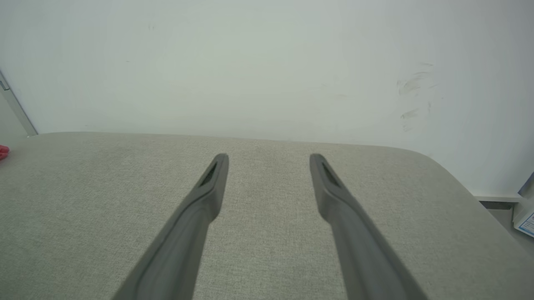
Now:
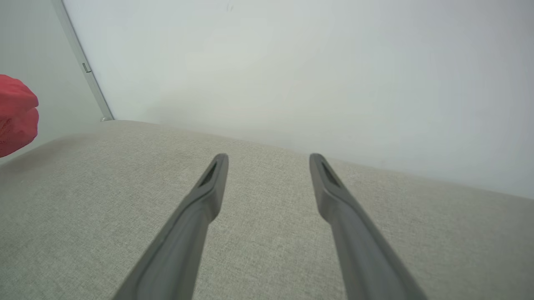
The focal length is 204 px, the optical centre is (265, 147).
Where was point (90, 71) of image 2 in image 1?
[8, 88]
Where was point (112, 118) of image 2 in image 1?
[35, 133]
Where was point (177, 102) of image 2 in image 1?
[109, 110]
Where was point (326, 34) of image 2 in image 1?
[230, 45]
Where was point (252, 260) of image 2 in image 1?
[182, 196]
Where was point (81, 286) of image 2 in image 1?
[54, 235]
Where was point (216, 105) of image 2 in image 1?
[148, 109]
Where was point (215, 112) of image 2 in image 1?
[148, 115]
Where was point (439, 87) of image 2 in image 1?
[313, 79]
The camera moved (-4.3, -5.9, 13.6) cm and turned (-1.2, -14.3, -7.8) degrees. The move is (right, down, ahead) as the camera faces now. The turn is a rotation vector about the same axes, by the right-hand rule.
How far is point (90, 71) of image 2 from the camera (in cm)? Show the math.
Same point in image 1: (8, 88)
Lens distortion: too large to triangulate
Depth by eye ~ 78.4 cm
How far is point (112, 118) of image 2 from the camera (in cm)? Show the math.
Same point in image 1: (35, 133)
Lens distortion: too large to triangulate
Depth by eye ~ 89.2 cm
